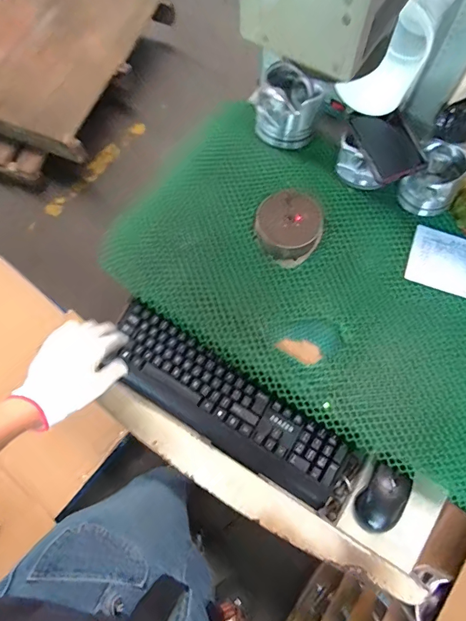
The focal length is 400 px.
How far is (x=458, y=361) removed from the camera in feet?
1.92

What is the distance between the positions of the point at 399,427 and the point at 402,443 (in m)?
0.02

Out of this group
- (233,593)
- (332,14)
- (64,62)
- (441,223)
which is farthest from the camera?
(64,62)

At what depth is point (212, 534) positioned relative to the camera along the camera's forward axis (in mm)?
1216

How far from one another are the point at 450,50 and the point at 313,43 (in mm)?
389

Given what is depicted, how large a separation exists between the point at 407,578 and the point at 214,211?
2.035ft

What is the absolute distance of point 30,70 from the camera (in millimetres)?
1526

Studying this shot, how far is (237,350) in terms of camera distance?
0.60 meters

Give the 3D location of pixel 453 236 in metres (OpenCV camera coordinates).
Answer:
(0.362, -0.122, 0.656)

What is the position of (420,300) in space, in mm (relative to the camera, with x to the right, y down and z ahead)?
(290, -15, 617)

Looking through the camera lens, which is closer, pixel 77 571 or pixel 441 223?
pixel 77 571

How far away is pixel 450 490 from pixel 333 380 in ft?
0.69

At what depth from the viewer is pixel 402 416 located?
0.57 metres

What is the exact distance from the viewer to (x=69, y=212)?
1632 millimetres

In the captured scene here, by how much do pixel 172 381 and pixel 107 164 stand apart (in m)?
1.29

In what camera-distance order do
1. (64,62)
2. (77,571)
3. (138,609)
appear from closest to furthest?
1. (138,609)
2. (77,571)
3. (64,62)

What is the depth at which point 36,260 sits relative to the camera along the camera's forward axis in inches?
63.71

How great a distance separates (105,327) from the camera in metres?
0.59

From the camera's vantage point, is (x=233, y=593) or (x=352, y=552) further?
(x=233, y=593)

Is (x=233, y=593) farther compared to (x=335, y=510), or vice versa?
(x=233, y=593)

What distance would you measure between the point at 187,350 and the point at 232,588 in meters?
0.88

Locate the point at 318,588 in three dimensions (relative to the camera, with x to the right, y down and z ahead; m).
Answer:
(0.225, 0.737, 1.058)

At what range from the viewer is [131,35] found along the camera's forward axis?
1590 mm
